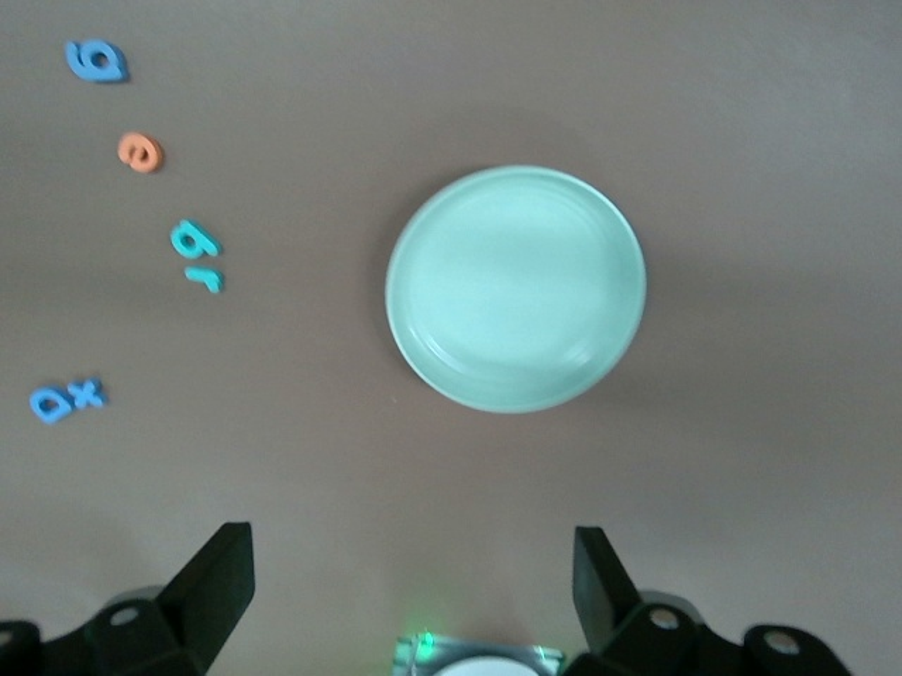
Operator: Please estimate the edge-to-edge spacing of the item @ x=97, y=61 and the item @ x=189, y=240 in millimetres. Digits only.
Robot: 98
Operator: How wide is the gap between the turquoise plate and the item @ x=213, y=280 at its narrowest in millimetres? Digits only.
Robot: 131
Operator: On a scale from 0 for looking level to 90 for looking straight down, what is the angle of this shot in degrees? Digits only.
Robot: 66
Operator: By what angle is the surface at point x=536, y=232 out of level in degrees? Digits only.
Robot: 3
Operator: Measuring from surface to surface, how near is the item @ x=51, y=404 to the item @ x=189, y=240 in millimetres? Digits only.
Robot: 176
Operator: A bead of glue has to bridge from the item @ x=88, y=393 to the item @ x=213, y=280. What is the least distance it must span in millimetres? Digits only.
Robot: 136
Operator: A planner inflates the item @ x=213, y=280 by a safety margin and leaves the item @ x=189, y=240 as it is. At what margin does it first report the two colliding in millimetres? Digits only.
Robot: 9
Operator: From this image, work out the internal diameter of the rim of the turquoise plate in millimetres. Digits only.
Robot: 191
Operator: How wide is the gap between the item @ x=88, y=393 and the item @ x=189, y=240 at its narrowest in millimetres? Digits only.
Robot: 148
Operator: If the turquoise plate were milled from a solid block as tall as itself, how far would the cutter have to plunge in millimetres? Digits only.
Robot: 22
